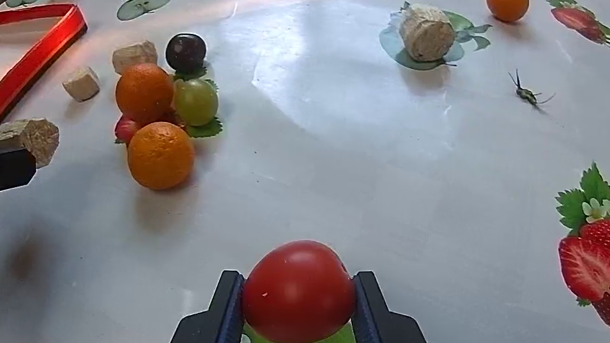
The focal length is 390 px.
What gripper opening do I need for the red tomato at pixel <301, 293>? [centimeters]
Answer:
I'd estimate 3.1 centimetres.
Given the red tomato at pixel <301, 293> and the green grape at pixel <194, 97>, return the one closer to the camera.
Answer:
Closer: the red tomato
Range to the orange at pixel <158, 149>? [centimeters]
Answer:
I'd say 18.2 centimetres.
